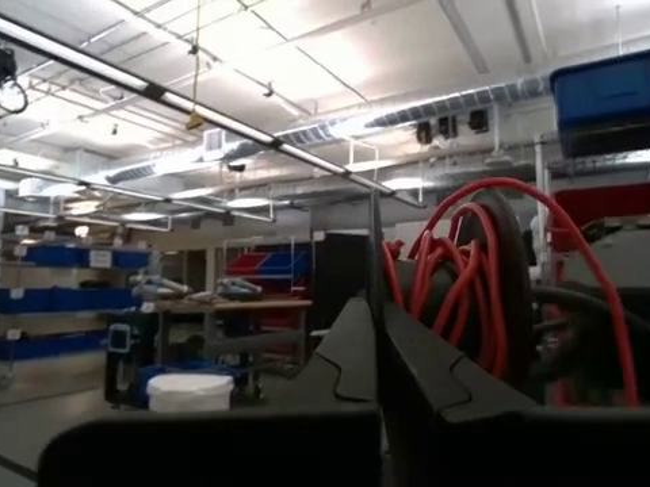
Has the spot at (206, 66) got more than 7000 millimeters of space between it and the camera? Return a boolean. false
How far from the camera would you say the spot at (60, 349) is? approximately 461.6 centimeters
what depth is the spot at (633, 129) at approximately 161.1 centimeters
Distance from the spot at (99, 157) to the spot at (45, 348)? approximately 237.3 centimeters
